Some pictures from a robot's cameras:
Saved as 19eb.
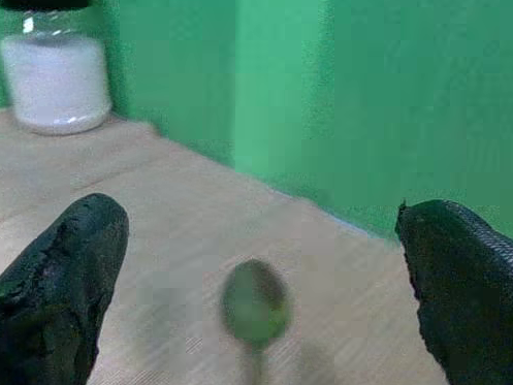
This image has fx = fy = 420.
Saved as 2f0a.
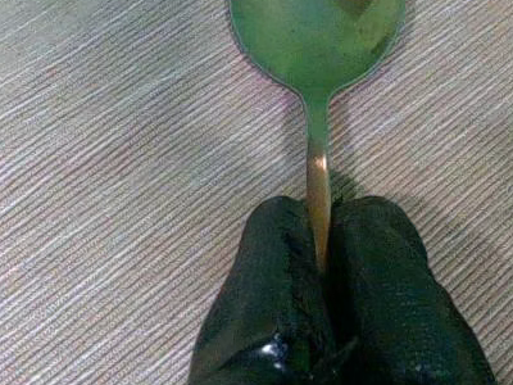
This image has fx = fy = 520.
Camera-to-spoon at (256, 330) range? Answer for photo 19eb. ~23.8 centimeters.
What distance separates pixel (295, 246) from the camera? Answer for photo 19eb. ~30.6 centimeters.
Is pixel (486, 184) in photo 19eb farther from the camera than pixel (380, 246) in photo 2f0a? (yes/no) Yes.
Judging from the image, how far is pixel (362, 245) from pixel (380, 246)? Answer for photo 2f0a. ~0.3 centimeters.
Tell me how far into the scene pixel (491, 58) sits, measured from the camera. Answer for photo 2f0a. ~11.9 centimeters.
